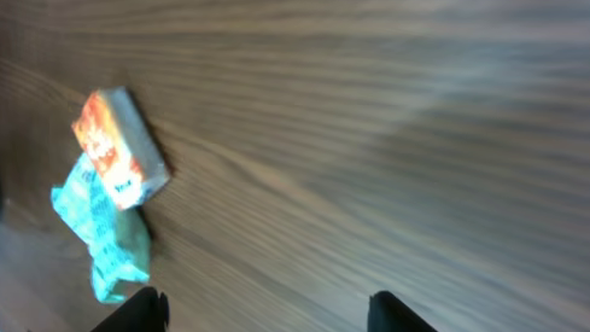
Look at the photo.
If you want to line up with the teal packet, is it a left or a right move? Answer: left
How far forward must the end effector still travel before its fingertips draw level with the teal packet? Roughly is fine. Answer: about 0.17 m
